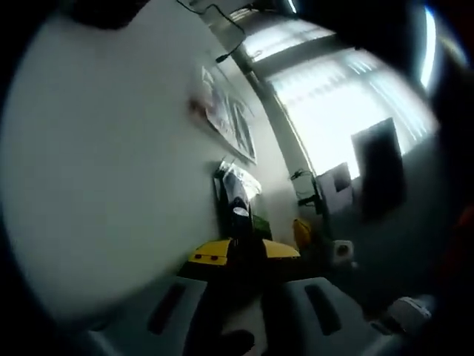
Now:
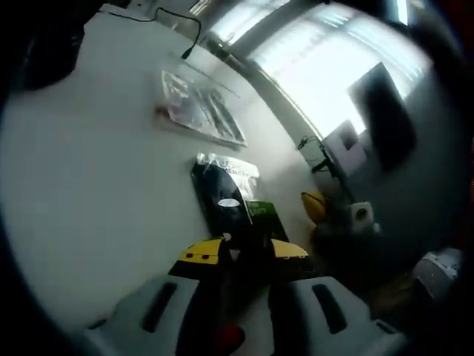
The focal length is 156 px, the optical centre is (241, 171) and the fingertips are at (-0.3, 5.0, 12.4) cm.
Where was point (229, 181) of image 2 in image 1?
[243, 192]
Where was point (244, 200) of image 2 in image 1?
[251, 213]
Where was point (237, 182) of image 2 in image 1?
[248, 195]
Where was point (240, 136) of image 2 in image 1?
[252, 153]
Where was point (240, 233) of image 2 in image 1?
[245, 242]
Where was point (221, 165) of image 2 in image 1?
[238, 175]
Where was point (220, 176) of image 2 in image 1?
[236, 186]
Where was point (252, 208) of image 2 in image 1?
[256, 221]
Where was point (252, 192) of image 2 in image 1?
[256, 207]
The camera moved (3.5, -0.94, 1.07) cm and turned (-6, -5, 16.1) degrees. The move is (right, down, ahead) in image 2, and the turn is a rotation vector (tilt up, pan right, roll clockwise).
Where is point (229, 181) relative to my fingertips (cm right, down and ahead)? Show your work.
Match in image 1: (243, 192)
Lens distortion: small
Without the rotation = (243, 192) rotated by (6, 5, -16.1) degrees = (260, 173)
Shift in x = 260 - 229 = 31 px
Pixels from centre = 260 - 241 = 19 px
Depth = (focal length · move right - pixels from centre · move ahead) / shift = (156 · 3.5 - 19 · 1.07) / 31 = (546 - 20.33) / 31 = 525.67 / 31 = 17.0 cm
Right of the camera = (x - centre x) · depth / focal length = (229 - 241) · 17.0 / 156 = -1.3 cm
Down from the camera = (y - centre y) · depth / focal length = (181 - 171) · 17.0 / 156 = 1.1 cm
Offset = (right, down, depth) - fingertips = (-1.3, 1.1, 17.0) - (-0.3, 5.0, 12.4) = (-1.0, -3.9, 4.6) cm
If I closed now, would that point be between the fingertips? no
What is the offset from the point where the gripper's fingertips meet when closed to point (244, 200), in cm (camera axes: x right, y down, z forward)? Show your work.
Match in image 1: (251, 213)
Lens distortion: small
Without the rotation = (251, 213) rotated by (6, 5, -16.1) degrees = (273, 190)
Shift in x = 273 - 244 = 29 px
Pixels from centre = 273 - 241 = 32 px
Depth = (focal length · move right - pixels from centre · move ahead) / shift = (156 · 3.5 - 32 · 1.07) / 29 = (546 - 34.24) / 29 = 511.76 / 29 = 17.6 cm
Right of the camera ≈ 0.2 cm
Down from the camera ≈ 3.4 cm
Offset = (right, down, depth) - fingertips = (0.2, 3.4, 17.6) - (-0.3, 5.0, 12.4) = (0.5, -1.6, 5.2) cm
If I closed now, would that point be between the fingertips? no
